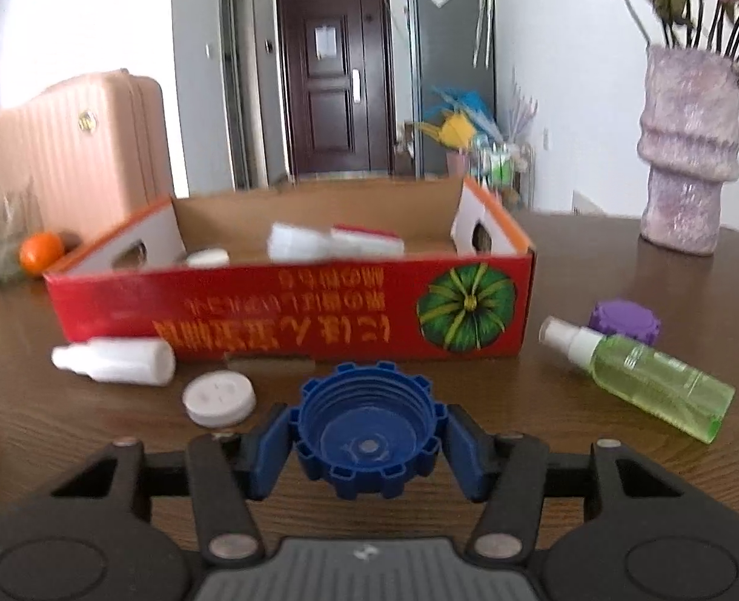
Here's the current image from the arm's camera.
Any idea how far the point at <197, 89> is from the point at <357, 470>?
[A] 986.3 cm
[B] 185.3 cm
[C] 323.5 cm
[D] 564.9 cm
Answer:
[C] 323.5 cm
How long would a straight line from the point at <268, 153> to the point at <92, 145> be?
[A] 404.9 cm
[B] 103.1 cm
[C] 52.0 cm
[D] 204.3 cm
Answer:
[A] 404.9 cm
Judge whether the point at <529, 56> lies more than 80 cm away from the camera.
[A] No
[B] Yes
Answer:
[B] Yes
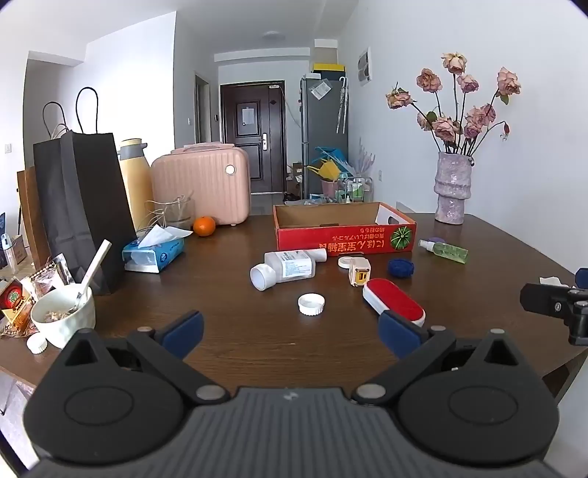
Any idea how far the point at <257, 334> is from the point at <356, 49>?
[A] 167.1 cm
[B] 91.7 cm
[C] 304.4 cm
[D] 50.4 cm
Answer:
[C] 304.4 cm
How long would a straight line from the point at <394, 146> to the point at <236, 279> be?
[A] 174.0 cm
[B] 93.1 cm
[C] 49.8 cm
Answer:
[A] 174.0 cm
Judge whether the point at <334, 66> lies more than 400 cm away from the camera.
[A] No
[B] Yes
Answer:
[A] No
